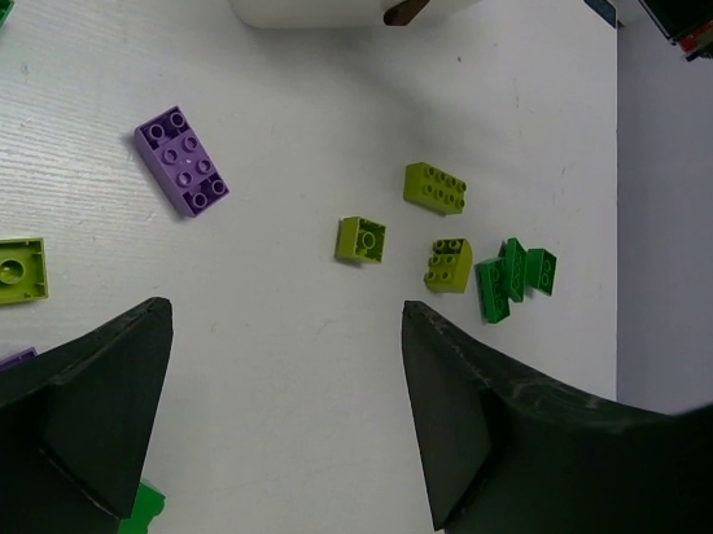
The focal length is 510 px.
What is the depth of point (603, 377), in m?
0.699
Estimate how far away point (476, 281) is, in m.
0.526
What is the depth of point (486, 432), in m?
0.080
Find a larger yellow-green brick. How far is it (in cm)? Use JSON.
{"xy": [432, 189], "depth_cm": 45.3}
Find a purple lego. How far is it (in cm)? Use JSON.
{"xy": [178, 161], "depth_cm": 31.4}
